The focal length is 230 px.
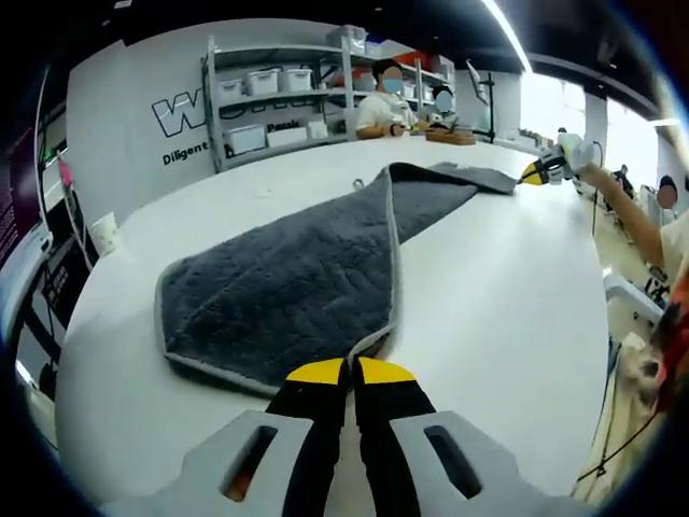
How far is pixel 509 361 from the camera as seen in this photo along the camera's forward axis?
116 millimetres

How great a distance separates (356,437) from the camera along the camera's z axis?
0.093 m

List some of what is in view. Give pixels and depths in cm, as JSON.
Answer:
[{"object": "towel", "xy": [292, 279], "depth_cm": 18.5}, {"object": "table", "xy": [506, 312], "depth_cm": 15.0}]

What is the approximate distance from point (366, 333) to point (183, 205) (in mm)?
618

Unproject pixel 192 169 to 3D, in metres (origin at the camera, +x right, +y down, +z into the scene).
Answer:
(-1.718, -0.972, 1.926)

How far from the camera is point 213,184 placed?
0.640 meters

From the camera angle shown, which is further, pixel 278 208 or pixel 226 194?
pixel 226 194

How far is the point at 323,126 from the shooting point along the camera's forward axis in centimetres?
243.6

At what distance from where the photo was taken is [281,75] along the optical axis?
1679mm

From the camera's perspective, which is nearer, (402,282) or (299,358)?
(299,358)

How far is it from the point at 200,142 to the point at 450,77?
4.799m

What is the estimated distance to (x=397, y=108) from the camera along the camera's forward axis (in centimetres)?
138.2

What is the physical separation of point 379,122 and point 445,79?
145.03 inches

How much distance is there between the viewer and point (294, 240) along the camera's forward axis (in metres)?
0.233

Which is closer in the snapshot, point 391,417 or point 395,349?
point 391,417

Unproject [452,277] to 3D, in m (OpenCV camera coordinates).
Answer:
(0.095, 0.017, 0.194)

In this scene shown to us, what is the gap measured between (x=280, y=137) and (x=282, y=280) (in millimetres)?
2433

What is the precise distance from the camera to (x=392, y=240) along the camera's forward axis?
8.85 inches
